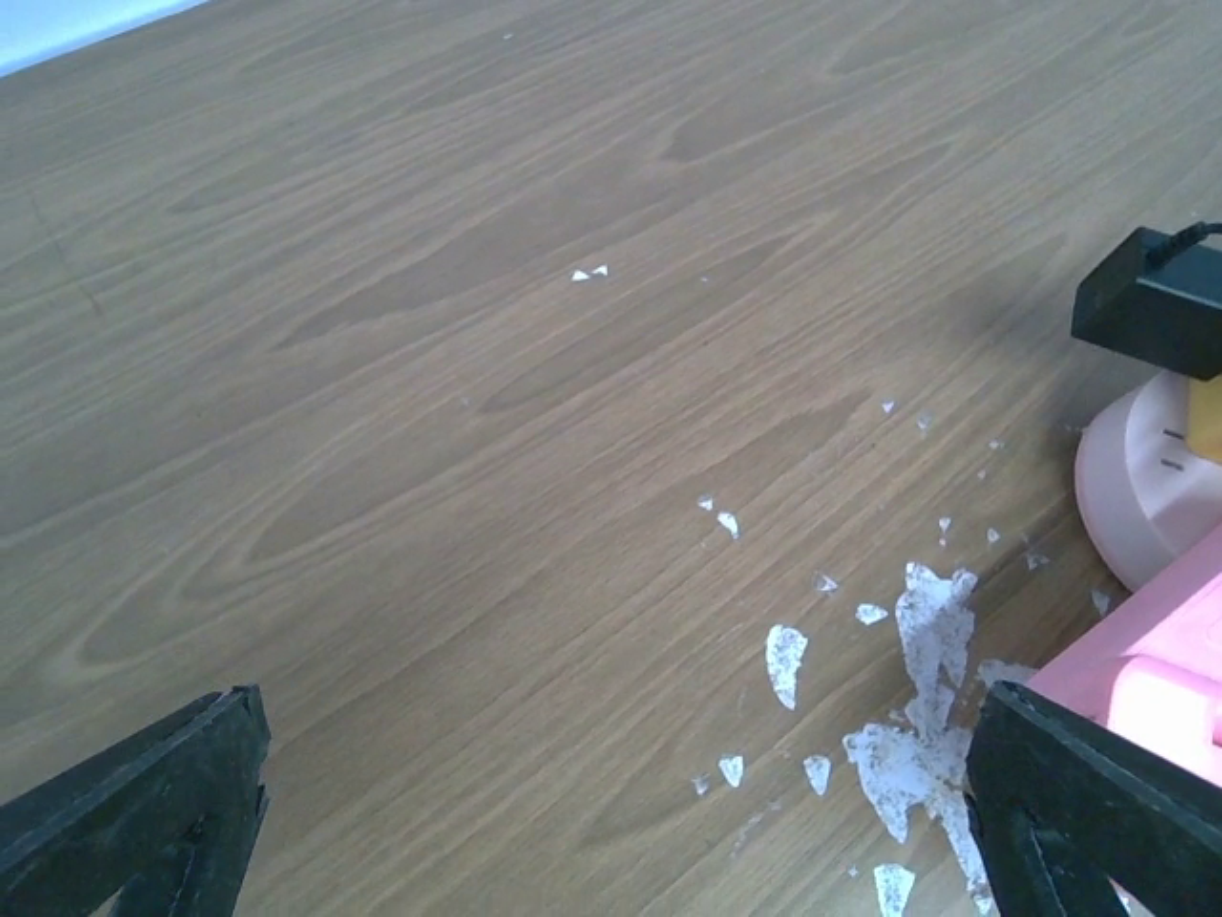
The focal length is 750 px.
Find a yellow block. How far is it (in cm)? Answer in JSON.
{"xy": [1203, 434], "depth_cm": 24.5}
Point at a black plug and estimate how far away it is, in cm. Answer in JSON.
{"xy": [1148, 304], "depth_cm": 23.6}
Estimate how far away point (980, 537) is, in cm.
27.4
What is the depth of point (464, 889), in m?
0.218
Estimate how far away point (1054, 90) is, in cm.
38.7
